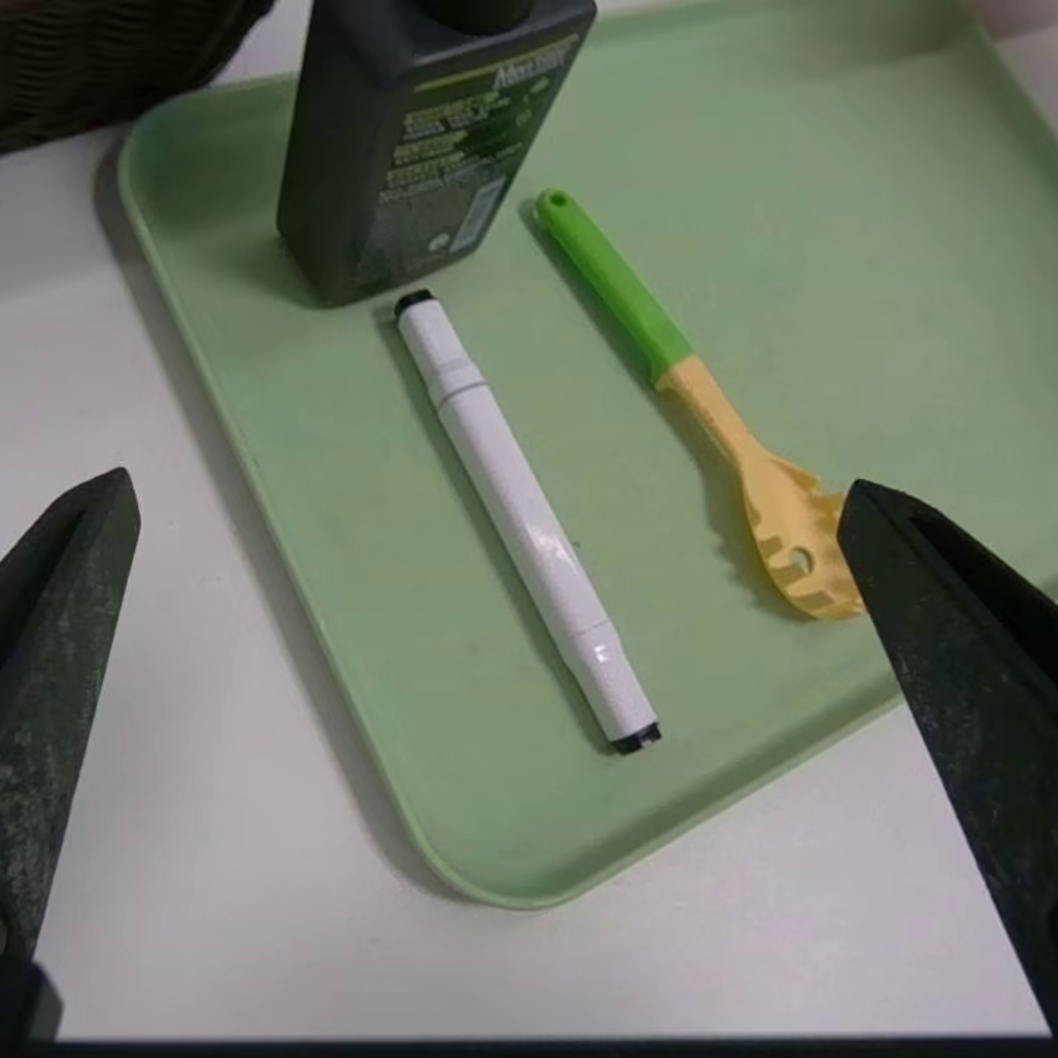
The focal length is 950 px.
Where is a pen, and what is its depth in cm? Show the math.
Pixel: (525, 516)
Edges: (408, 295), (641, 747)
Apparent size = sqrt((641 - 408)^2 + (747 - 295)^2) = 509 px
True size ≈ 15.2 cm
Depth = focal length * true size / apparent size = 950 * 15.2 / 509 = 28.4 cm
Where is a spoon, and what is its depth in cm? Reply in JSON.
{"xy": [694, 397], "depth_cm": 30.9}
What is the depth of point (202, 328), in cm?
28.8
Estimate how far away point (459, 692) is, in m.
0.270
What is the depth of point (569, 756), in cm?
27.1
